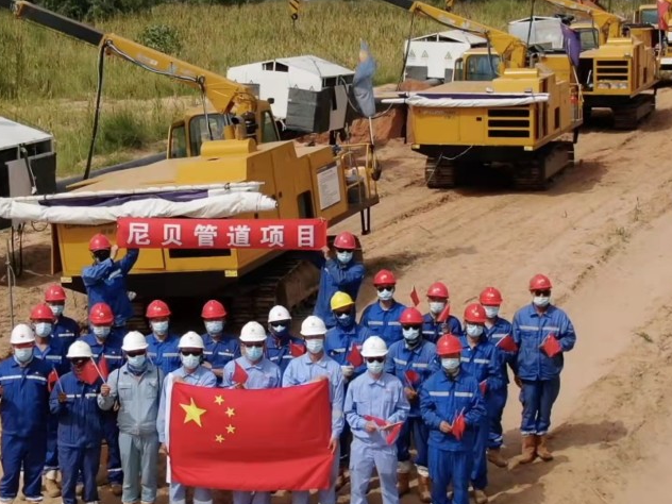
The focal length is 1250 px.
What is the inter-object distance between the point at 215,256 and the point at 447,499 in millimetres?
4406

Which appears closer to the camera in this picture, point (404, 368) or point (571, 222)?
point (404, 368)

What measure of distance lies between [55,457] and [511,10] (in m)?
47.0

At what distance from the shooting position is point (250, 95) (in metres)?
16.1

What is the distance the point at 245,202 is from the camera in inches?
485

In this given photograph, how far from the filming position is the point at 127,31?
38494 millimetres

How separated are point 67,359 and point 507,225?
10649 mm

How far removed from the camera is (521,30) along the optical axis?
32.9 meters

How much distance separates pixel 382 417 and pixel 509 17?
147 ft

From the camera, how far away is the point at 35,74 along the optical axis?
1233 inches

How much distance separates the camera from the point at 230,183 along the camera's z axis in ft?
42.7

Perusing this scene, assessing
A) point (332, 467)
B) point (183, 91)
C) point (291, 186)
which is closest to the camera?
point (332, 467)

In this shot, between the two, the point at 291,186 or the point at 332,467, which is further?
the point at 291,186

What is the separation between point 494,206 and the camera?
2077 centimetres

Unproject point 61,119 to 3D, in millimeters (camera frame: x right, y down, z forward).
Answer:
(-5883, -2831, 26309)

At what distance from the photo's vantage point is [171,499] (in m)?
9.36

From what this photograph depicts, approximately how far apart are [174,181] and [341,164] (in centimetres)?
303

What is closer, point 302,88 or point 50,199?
point 50,199

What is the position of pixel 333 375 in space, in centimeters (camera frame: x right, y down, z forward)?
(-2, 93, 942)

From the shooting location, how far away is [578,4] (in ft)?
105

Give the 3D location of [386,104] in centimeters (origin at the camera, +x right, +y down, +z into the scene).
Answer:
(108, -315, 2668)

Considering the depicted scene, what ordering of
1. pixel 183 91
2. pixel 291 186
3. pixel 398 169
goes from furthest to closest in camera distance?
pixel 183 91 > pixel 398 169 > pixel 291 186

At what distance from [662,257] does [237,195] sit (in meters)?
7.20
